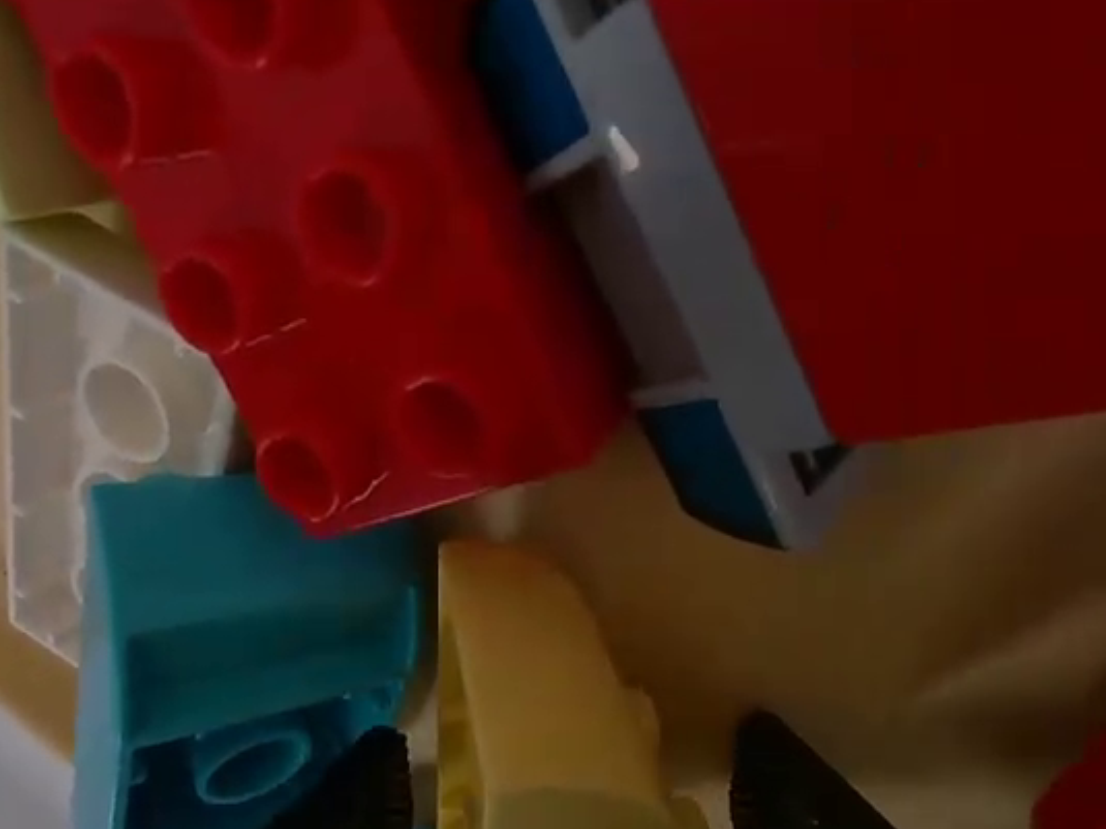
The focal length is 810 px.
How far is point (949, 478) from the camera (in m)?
0.075
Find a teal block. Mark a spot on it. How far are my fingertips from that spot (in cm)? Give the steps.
Where the fingertips would meet: at (575, 766), depth: about 9.5 cm
Teal block: at (247, 654), depth: about 8.3 cm
Ahead = object depth - fingertip depth = 8.3 - 9.5 = -1.2 cm
Right of the fingertips: about -3.4 cm
Down from the fingertips: about -1.6 cm
Total distance = sqrt(ahead^2 + right^2 + down^2) = sqrt((-1.2)^2 + (-3.4)^2 + (-1.6)^2) = 3.9 cm
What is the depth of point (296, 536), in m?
0.088
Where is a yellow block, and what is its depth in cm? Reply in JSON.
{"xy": [565, 799], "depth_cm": 6.9}
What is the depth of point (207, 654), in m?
0.081
